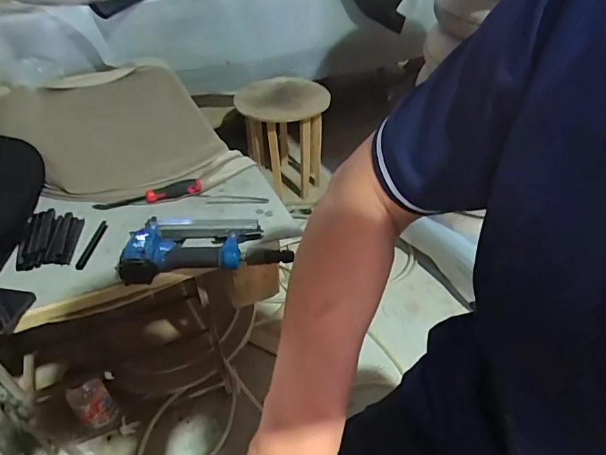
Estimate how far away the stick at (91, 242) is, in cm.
73.0
